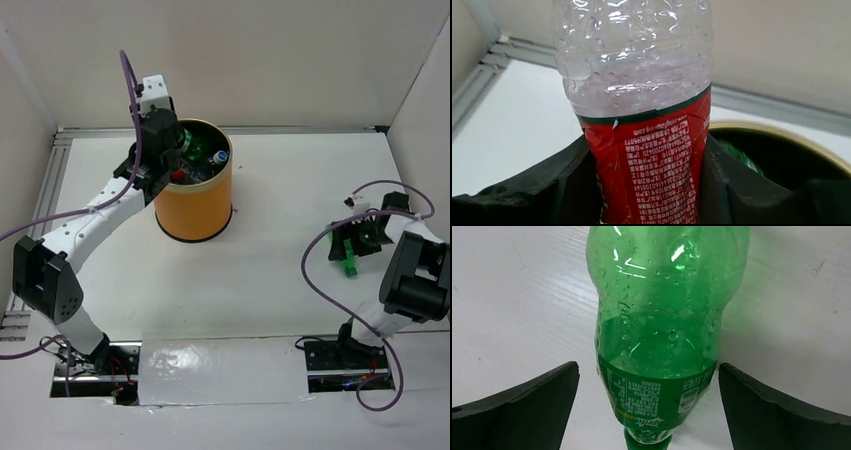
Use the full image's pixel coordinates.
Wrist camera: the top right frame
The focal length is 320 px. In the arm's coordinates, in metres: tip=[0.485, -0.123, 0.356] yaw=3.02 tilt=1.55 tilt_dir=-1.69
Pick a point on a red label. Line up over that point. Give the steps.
Red label: at (650, 178)
Going straight down, the gripper lands at: (651, 135)
Error right in the image: about 0.000 m
Error up in the image: about -0.030 m
Image right, in the arm's axes = (cos(yaw), sin(yaw)) = (cos(3.02), sin(3.02)) = (-0.993, 0.121)
Image up, in the arm's axes = (-sin(yaw), cos(yaw)) = (-0.121, -0.993)
Move = error right * image right + error up * image up = 0.000 * (-0.993, 0.121) + (-0.030) * (-0.121, -0.993) = (0.004, 0.030) m
Goal = tip + move = (0.485, -0.123) + (0.004, 0.030) = (0.489, -0.093) m
Distance to move = sqrt(0.004^2 + 0.030^2) = 0.030 m
Already lined up (within 0.02 m)? 0.030 >= 0.02, so no
